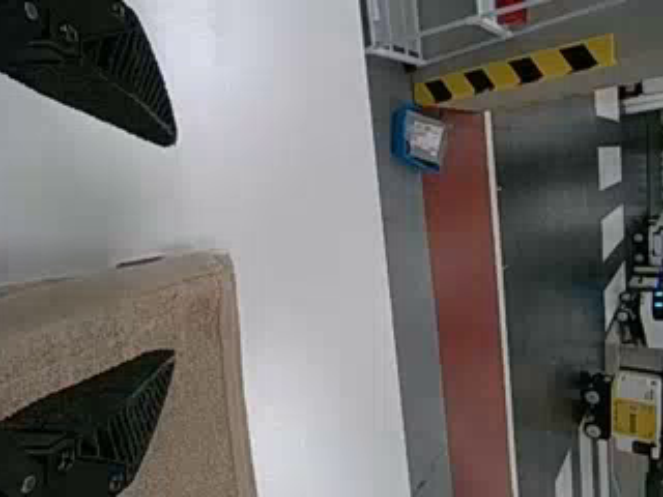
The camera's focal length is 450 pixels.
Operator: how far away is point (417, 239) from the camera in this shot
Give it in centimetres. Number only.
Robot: 209
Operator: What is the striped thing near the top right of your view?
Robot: It is a strip of yellow-and-black hazard marking.
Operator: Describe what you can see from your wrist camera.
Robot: Two black gripper fingers reach in from the left over a white surface, with a tan cloth lying under the lower finger. Beyond the surface is a grey floor with a red strip, white markings and a small blue container. Some wheeled machines stand along the right side, and a yellow-and-black striped barrier edge is near the top.
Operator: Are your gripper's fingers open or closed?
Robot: Open
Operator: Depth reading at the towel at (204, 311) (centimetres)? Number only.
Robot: 26
